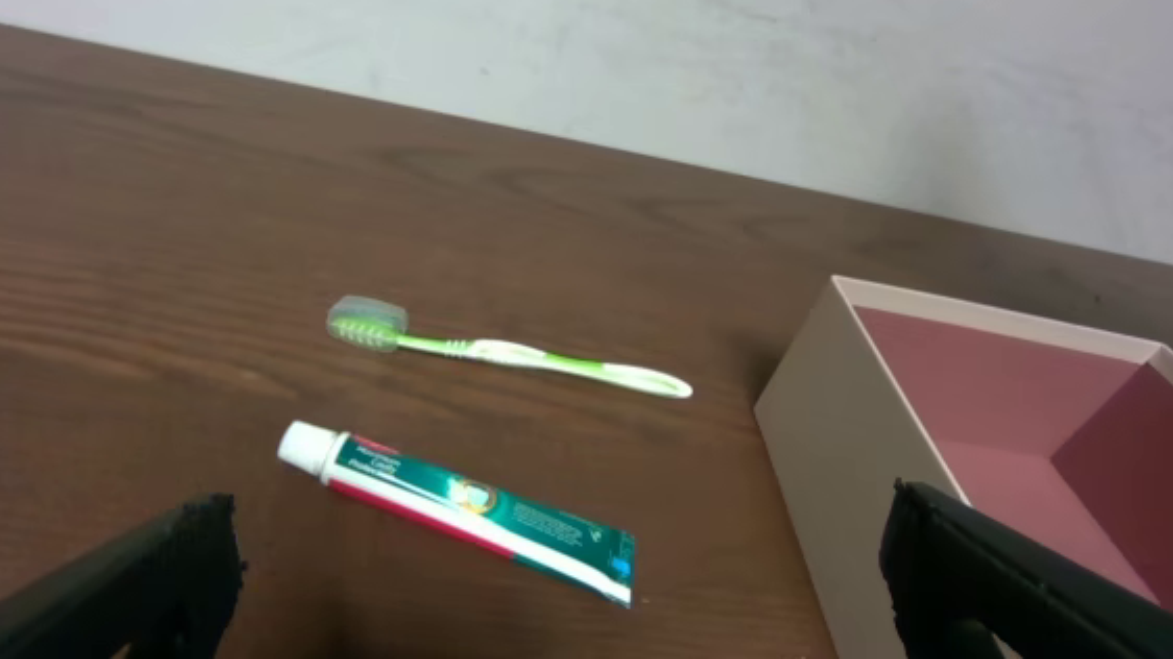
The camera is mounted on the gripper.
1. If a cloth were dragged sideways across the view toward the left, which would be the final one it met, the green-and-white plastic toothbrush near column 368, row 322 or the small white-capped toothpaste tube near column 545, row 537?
the green-and-white plastic toothbrush
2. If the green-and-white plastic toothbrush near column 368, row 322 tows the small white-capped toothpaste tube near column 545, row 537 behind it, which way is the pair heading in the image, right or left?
left
